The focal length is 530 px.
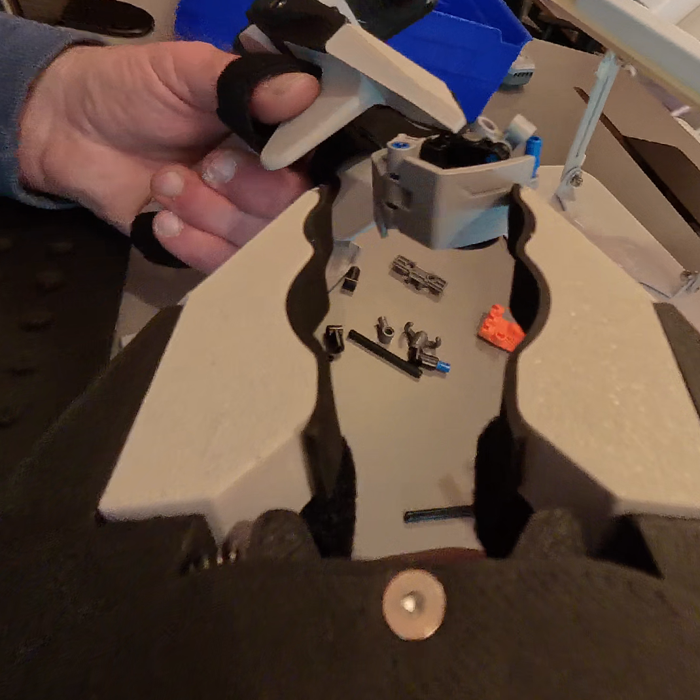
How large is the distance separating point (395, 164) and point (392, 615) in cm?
11.8

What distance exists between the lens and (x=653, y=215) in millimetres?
476

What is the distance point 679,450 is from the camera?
0.220ft

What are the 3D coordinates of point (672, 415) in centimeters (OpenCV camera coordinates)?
(4.4, 0.9, 7.0)

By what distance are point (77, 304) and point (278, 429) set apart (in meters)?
0.213

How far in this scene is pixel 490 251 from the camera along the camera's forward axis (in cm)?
38.1

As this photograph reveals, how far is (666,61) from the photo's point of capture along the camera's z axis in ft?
0.884

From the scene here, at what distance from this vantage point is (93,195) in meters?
0.241

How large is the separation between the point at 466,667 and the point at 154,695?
26 mm

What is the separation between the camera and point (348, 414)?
0.277 meters

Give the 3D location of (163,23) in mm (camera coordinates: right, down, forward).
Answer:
(-168, -296, 452)

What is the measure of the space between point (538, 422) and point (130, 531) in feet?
0.166

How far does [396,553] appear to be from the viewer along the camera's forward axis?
0.246 meters

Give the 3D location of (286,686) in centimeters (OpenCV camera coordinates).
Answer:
(-0.5, 2.7, 5.2)

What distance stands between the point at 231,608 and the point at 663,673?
0.039 meters

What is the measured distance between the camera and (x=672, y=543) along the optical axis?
6.0cm

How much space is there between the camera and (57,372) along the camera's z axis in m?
0.235
